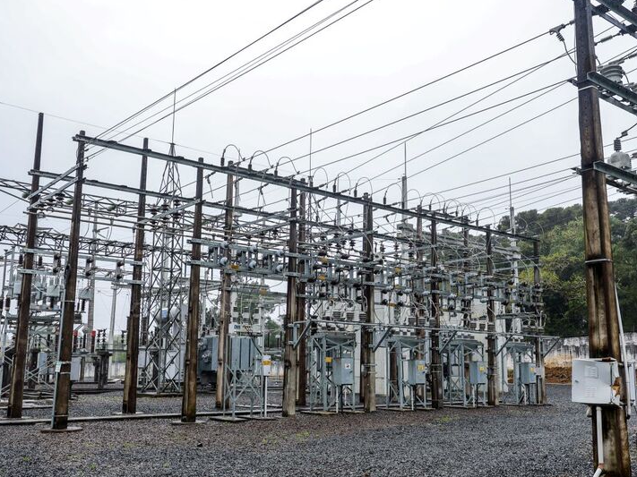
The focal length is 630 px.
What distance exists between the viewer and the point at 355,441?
13.1m

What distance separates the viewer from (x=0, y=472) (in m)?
9.12

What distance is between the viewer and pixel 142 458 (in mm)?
10545

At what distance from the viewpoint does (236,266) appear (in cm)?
1742

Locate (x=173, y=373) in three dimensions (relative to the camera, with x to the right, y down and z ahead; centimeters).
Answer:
(-626, 584, 2710)

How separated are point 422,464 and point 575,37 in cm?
689

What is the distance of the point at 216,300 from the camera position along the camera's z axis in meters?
28.6

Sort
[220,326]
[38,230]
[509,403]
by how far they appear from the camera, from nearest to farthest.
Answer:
[220,326], [509,403], [38,230]

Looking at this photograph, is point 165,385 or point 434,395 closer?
point 434,395

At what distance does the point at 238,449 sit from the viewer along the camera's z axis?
11.8 meters

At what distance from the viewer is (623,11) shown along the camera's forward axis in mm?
9405

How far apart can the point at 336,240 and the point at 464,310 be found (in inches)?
251

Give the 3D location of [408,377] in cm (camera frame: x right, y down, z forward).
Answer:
(312, 480, 2182)

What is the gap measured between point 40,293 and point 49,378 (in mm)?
11209

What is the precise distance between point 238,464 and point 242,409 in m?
9.97

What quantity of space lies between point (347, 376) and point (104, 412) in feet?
24.6

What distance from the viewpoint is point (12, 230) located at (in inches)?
1079

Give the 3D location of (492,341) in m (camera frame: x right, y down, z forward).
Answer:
(6.54, 3.89, 23.86)

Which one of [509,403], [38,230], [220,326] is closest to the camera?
[220,326]

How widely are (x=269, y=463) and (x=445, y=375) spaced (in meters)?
17.1

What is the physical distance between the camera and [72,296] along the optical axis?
1449 centimetres

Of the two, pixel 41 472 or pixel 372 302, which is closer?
pixel 41 472

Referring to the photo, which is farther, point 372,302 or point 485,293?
point 485,293
